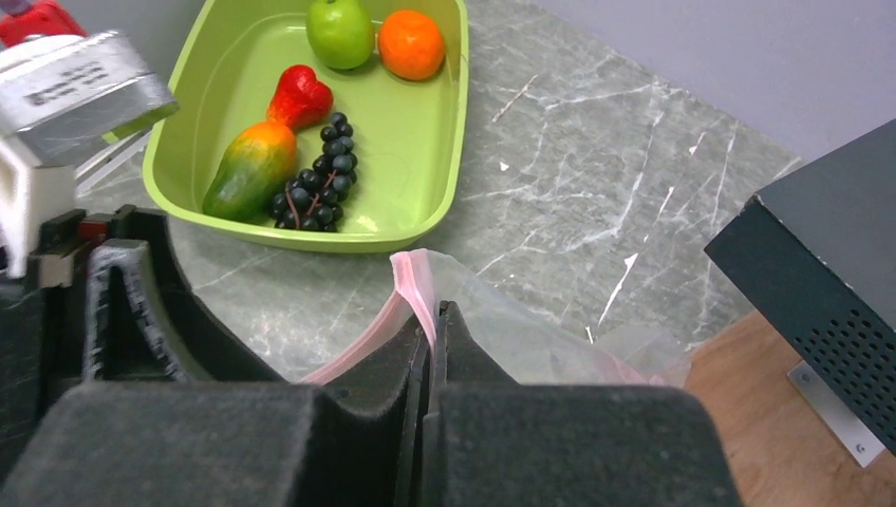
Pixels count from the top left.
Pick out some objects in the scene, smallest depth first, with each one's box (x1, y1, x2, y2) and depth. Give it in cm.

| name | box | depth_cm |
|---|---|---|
| black perforated metal box | [706, 120, 896, 452] | 17.7 |
| green orange papaya | [202, 120, 298, 222] | 43.7 |
| black grape bunch | [268, 112, 358, 232] | 45.8 |
| red strawberry | [267, 64, 334, 132] | 48.5 |
| green apple | [306, 0, 375, 70] | 50.7 |
| orange fruit | [378, 10, 445, 81] | 52.9 |
| green plastic bin | [143, 0, 469, 252] | 53.3 |

